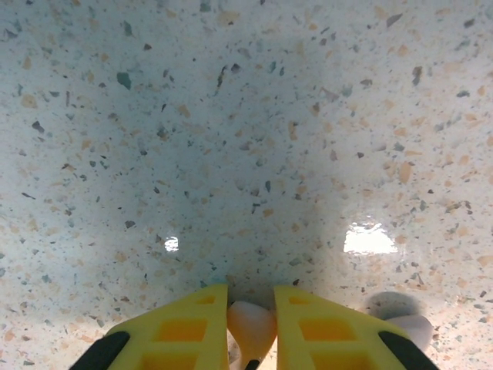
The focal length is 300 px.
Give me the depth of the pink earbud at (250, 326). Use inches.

approx. 3.4in

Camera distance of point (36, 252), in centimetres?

approx. 9.2cm

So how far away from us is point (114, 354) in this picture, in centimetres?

approx. 5.6cm

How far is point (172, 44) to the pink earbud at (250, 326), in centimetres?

approx. 7.8cm

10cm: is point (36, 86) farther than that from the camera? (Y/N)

N

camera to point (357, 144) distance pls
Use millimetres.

approx. 78mm

